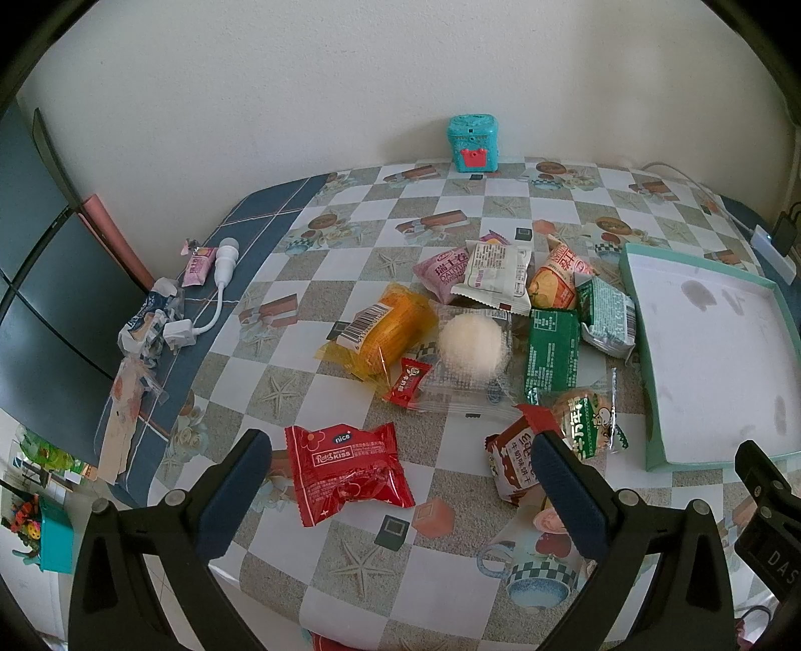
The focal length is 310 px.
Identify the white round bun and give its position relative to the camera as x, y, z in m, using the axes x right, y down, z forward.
(0.053, 0.000, 0.224)
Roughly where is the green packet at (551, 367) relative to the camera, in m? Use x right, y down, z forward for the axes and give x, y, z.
(0.114, 0.017, 0.210)
